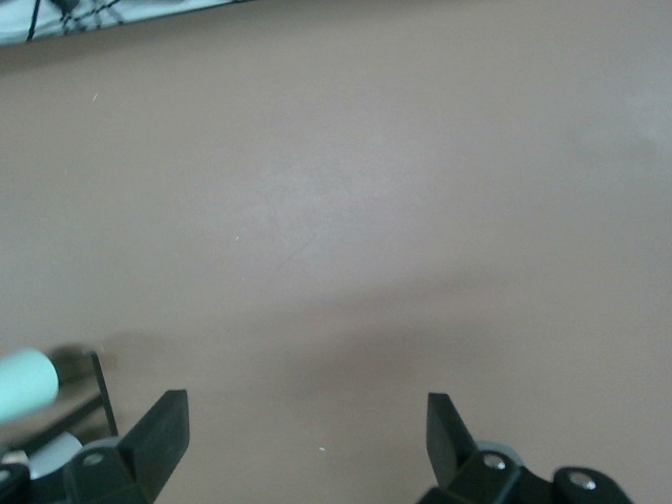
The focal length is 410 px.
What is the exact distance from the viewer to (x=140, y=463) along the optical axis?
0.114 m

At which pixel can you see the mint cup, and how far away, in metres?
(22, 382), 0.445 metres

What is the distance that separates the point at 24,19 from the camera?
545 millimetres

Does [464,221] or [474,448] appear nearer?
[474,448]

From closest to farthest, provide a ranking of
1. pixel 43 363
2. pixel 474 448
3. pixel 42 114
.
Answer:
1. pixel 474 448
2. pixel 43 363
3. pixel 42 114

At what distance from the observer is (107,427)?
0.574 m

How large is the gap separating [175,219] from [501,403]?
536mm

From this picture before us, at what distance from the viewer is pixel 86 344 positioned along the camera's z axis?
572 millimetres

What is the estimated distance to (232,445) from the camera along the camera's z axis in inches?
22.95

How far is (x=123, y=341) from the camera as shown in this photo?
0.573 meters

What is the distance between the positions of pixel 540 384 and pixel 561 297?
0.429ft

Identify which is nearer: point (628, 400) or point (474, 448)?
point (474, 448)

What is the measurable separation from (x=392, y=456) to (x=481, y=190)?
1.326ft

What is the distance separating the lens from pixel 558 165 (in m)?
0.573

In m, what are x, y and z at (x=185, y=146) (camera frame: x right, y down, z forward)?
(-0.213, -0.149, 0.562)

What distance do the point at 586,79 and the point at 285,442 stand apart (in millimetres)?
672

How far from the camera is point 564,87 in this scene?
1.861 ft

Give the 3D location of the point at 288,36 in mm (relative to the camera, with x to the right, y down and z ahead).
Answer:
(-70, -301, 558)
